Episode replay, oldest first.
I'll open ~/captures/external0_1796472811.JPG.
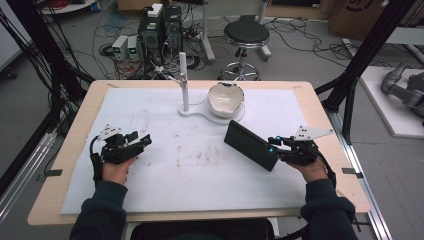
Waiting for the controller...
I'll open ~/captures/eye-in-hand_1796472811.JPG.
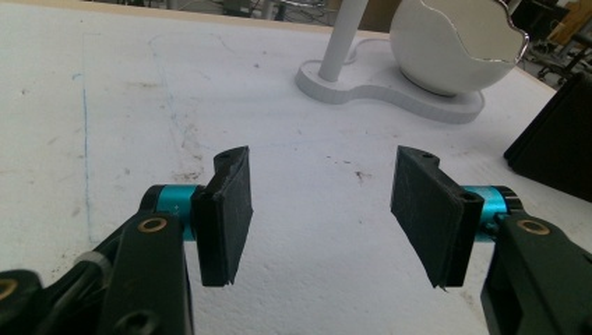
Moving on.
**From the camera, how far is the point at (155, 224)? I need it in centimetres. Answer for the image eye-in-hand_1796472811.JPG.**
6.8 centimeters

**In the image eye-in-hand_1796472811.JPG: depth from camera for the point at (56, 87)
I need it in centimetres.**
20.8 centimeters

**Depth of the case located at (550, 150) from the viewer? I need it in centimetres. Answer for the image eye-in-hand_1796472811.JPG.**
27.3 centimeters

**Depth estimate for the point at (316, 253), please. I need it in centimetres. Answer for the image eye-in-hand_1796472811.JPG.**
17.0 centimeters

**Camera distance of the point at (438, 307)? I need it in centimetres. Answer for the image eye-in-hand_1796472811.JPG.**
16.7 centimeters

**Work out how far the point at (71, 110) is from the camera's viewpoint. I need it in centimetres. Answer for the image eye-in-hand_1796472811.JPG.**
19.6 centimeters

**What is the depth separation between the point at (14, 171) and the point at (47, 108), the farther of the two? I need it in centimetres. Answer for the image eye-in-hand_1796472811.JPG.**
3.6 centimeters

